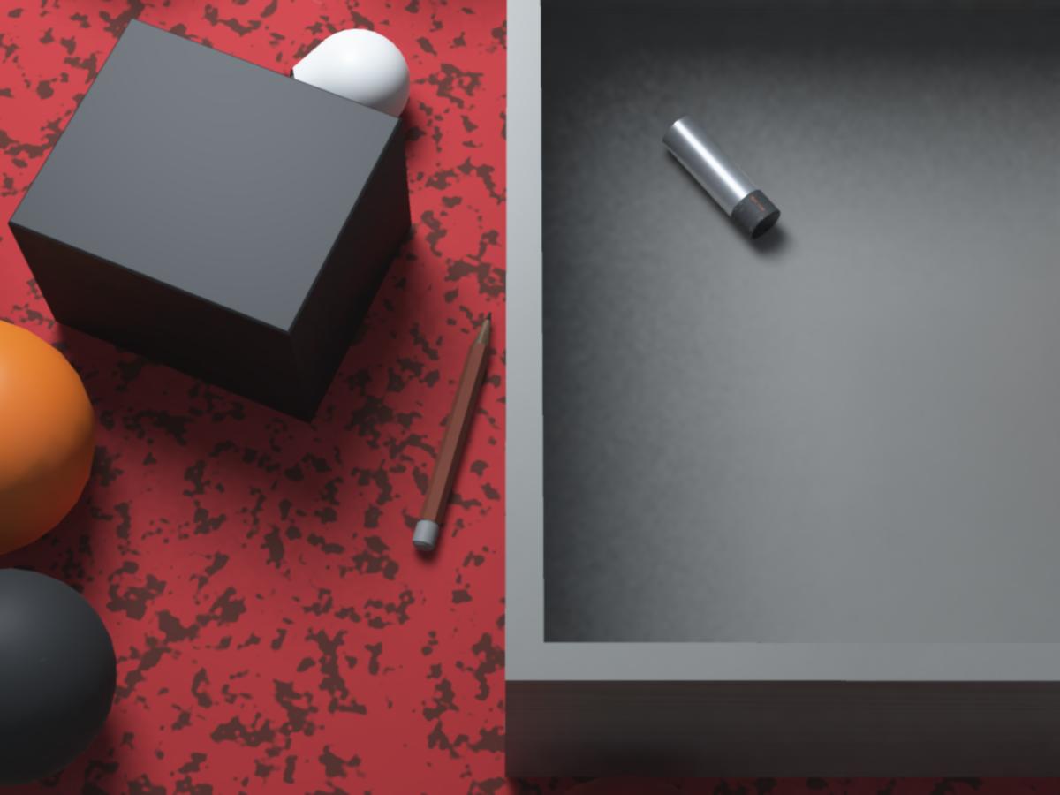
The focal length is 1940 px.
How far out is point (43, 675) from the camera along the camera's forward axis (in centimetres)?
57.3

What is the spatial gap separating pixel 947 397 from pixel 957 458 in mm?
22

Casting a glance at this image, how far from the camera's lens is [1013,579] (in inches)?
25.55

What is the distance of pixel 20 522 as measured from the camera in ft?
2.000

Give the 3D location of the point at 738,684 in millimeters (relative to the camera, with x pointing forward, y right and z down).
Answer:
(518, 56, 76)

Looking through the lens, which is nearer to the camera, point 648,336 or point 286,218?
point 286,218

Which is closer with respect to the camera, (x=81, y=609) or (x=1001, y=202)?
(x=81, y=609)

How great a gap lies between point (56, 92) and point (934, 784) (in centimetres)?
40.0

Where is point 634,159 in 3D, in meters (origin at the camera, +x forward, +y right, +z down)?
(0.711, 0.038, -0.087)

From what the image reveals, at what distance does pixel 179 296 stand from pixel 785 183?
23.0cm

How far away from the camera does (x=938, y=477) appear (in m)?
0.663

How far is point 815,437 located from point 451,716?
15.8 centimetres

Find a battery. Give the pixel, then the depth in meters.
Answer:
[721, 177], 0.693 meters

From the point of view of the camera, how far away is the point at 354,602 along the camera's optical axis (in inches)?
25.44

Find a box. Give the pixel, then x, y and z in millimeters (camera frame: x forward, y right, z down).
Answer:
(217, 218), at (618, -99, -57)

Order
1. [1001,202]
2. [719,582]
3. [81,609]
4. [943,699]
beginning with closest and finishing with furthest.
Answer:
1. [943,699]
2. [81,609]
3. [719,582]
4. [1001,202]

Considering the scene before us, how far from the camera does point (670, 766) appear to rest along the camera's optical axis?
0.610 metres

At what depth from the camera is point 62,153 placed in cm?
62.7

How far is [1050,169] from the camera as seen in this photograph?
711mm
